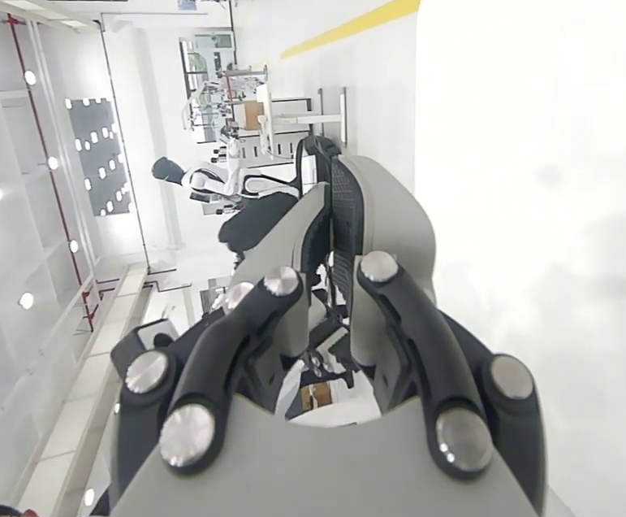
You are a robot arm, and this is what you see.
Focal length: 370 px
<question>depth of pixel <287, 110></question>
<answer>About 3.375 m.</answer>
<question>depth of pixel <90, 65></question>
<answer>About 5.993 m.</answer>
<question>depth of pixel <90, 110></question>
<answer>About 6.170 m.</answer>
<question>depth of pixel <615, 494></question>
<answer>About 0.373 m.</answer>
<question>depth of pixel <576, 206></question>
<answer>About 0.323 m.</answer>
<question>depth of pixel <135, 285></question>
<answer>About 6.853 m.</answer>
